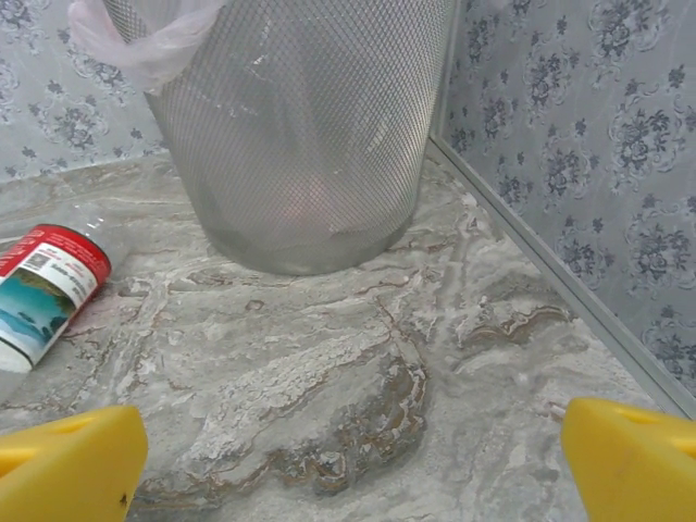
Input: Is the spot at (x=381, y=181) farther from the camera than the spot at (x=266, y=283), or is it the other way around?
Output: the spot at (x=266, y=283)
Input: Depth estimate for the spot at (x=405, y=101), please. Roughly is fine.
Output: 11 inches
Input: From this vantage point, how far off is the spot at (x=58, y=365)? Roughly is fine.
Output: 12 inches
Input: I want to know how far the spot at (x=67, y=326) is from the spot at (x=405, y=101). Roughly is fine.
Output: 12 inches
Input: How far into the scene is the spot at (x=67, y=326), counting from the camera? Roughly is fine.
Output: 13 inches
